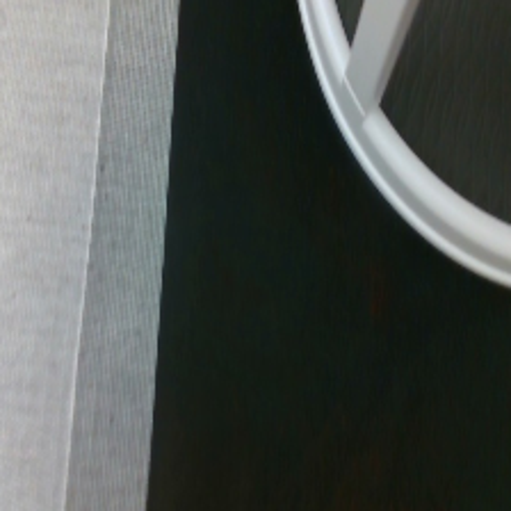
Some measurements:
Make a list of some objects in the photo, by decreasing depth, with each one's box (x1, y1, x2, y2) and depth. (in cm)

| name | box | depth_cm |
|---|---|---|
| white fabric cloth | [0, 0, 178, 511] | 33.4 |
| white plastic ring | [299, 0, 511, 287] | 29.7 |

